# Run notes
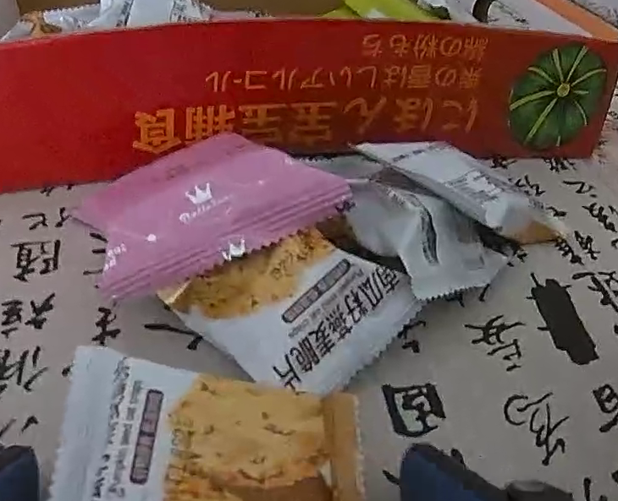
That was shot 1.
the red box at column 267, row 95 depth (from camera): 25.3 cm
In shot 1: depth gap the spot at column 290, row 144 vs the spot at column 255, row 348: 10.1 cm
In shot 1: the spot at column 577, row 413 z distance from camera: 18.1 cm
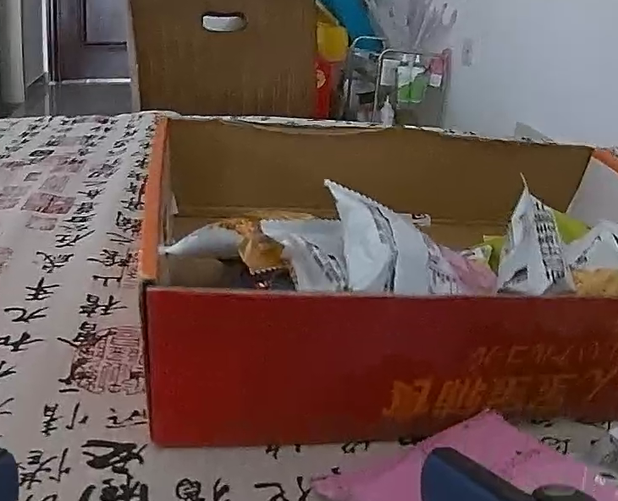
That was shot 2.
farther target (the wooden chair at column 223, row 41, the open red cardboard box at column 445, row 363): The wooden chair
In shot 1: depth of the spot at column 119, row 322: 19.6 cm
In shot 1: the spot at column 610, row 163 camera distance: 31.9 cm
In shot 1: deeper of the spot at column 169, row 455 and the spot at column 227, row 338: The spot at column 227, row 338
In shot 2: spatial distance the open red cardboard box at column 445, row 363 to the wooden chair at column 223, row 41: 106.7 cm
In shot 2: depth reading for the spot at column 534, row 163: 45.1 cm
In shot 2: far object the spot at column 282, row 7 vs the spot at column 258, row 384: The spot at column 282, row 7
